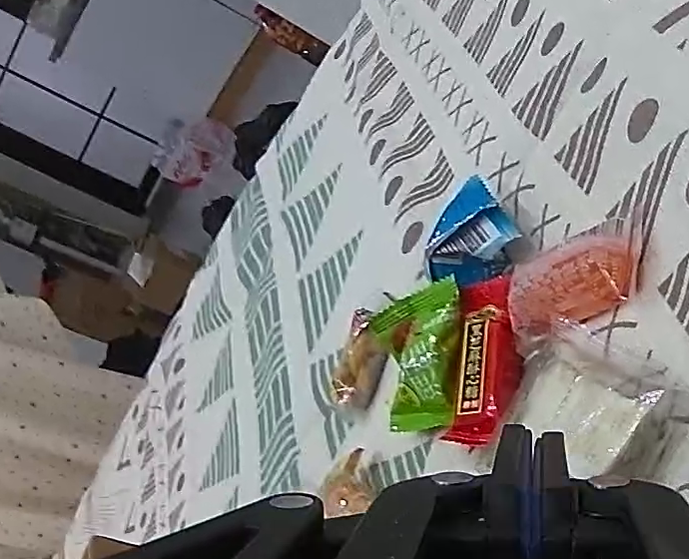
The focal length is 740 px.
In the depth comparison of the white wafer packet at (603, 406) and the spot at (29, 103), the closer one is the white wafer packet at (603, 406).
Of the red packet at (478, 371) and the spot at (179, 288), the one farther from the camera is the spot at (179, 288).
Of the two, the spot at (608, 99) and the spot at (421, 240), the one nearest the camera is the spot at (608, 99).
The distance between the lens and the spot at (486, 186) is 32 centimetres.
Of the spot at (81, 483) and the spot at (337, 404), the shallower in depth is the spot at (337, 404).
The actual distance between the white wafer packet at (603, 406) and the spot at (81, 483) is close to 105 centimetres.
